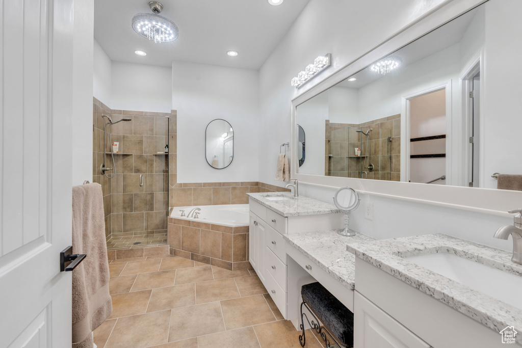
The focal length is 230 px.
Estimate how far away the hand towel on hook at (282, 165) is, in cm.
277.7
